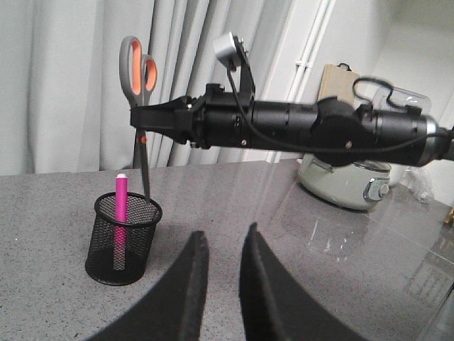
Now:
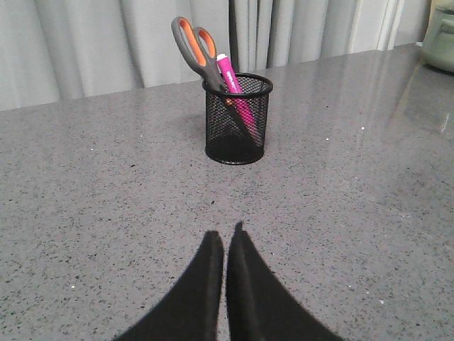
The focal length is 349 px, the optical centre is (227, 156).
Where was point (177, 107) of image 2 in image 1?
[65, 204]
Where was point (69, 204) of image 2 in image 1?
out of view
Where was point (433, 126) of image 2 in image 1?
[294, 254]
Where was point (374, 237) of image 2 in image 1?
out of view
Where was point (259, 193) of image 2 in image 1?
hidden
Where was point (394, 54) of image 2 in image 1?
[279, 168]
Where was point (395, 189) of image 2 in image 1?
hidden
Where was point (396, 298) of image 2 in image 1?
out of view
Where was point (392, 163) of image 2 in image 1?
hidden
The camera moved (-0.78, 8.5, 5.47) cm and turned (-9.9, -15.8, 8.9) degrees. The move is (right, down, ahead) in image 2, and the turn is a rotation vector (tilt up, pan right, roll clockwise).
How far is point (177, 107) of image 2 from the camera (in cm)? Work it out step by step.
Match in image 1: (65, 204)
Lens distortion: small
With the camera's turn undone = (65, 204) rotated by (9.9, 15.8, -8.9) degrees = (176, 157)
Disparity in y = 157 − 107 = 50 px
Pixels from centre = 157 − 156 = 1 px
Depth = (focal length × move down − pixels from centre × move ahead) / disparity = (349 × 8.5 − 1 × 5.47) / 50 = (2966.5 − 5.47) / 50 = 2961.03 / 50 = 59.2 cm
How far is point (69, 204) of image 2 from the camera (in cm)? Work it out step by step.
Match in image 1: out of view, so can't triangulate
Depth ≈ 36.4 cm
